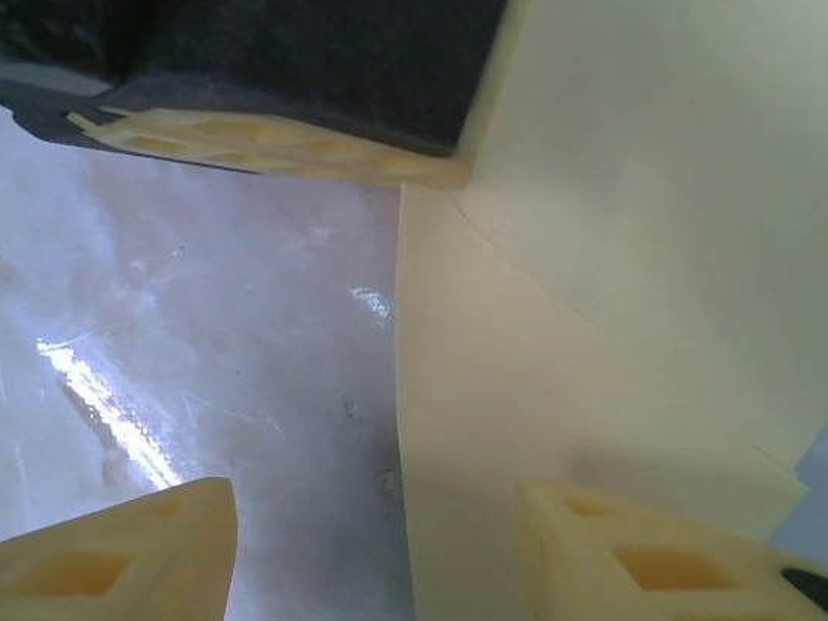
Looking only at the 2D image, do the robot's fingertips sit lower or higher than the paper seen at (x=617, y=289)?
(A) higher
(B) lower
B

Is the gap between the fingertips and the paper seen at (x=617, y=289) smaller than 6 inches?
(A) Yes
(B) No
A

